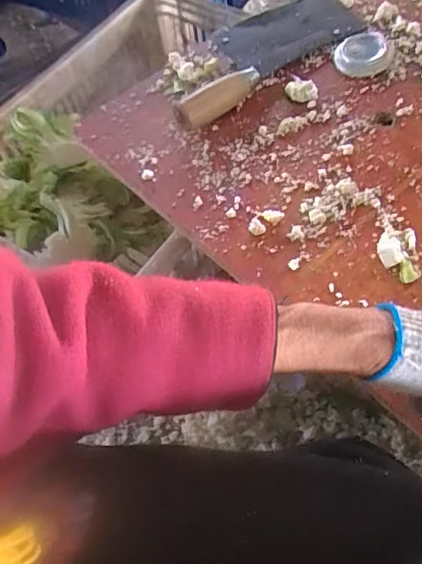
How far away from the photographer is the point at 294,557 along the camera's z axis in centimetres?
29.3

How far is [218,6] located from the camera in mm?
836

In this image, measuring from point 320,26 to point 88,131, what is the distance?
0.917 ft

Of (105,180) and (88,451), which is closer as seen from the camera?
(88,451)

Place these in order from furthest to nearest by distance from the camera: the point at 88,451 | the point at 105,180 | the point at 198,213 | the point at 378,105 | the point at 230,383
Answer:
the point at 105,180, the point at 378,105, the point at 198,213, the point at 88,451, the point at 230,383

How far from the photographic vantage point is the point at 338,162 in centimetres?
49.0

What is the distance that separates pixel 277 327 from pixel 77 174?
0.52 meters

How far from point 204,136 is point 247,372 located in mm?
313

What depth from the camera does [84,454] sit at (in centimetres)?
32.8

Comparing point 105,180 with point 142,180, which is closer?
point 142,180

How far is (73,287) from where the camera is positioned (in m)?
0.29

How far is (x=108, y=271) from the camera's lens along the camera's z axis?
0.30 meters

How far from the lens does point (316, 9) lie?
614mm

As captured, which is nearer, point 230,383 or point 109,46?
point 230,383

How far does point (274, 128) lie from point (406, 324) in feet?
0.99

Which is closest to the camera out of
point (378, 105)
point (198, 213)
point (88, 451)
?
point (88, 451)

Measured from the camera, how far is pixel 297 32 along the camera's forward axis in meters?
0.59

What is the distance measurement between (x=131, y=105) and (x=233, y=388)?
15.11 inches

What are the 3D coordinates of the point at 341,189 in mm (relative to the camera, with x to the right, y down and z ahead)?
(120, -82, 469)

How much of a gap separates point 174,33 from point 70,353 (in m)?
0.75

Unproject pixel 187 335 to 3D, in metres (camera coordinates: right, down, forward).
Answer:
(-0.013, 0.031, 0.282)

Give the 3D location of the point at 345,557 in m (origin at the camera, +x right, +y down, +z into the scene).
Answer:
(0.084, 0.172, 0.286)

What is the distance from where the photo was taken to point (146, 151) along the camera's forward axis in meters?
0.53
